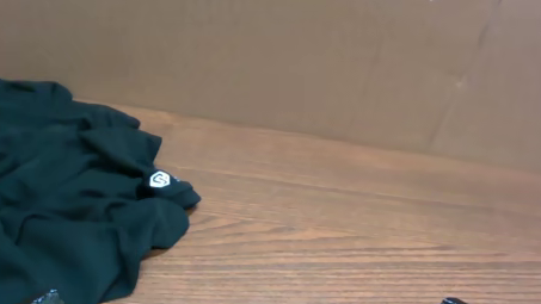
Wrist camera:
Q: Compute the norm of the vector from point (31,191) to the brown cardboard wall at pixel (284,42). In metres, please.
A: 0.380 m
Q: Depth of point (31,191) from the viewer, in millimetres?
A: 315 mm
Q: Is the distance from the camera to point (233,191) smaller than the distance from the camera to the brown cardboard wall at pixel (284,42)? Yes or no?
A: yes
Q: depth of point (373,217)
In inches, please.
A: 18.2 in
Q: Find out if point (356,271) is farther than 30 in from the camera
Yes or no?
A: no
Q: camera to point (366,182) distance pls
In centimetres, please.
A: 53.5 cm
